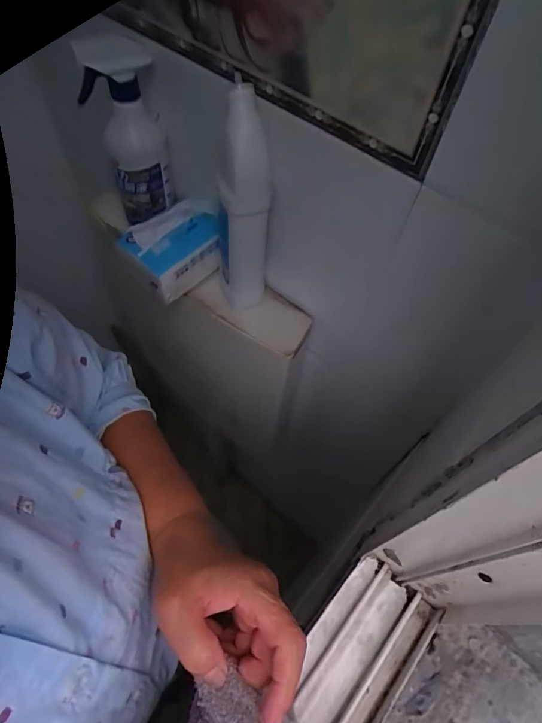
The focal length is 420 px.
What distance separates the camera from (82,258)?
788 millimetres

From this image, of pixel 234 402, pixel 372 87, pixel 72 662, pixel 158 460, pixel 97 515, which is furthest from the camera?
pixel 234 402

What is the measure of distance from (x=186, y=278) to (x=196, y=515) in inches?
11.49

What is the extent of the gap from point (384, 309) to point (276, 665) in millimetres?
367

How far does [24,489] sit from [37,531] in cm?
2.5

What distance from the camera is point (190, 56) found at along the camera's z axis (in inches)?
16.17

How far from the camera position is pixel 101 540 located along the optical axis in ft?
0.907

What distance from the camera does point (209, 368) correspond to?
0.808 m

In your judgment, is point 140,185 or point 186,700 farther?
point 140,185

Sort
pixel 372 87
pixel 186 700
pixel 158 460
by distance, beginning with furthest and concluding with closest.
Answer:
pixel 186 700, pixel 158 460, pixel 372 87

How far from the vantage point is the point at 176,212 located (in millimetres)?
504

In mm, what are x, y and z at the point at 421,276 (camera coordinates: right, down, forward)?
(153, -86, 431)

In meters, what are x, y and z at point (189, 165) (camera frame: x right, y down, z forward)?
(-0.104, -0.252, 0.543)

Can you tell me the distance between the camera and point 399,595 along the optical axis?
0.330 metres

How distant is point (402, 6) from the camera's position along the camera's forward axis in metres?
0.256

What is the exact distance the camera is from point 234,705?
9.97 inches

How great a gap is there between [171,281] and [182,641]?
1.206 feet

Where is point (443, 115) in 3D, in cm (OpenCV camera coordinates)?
(11.4, -16.3, 27.9)

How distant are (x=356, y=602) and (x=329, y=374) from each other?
322 mm

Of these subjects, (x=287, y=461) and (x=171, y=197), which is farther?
(x=287, y=461)

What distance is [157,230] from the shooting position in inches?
20.17

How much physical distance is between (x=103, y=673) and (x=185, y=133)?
1.728 feet
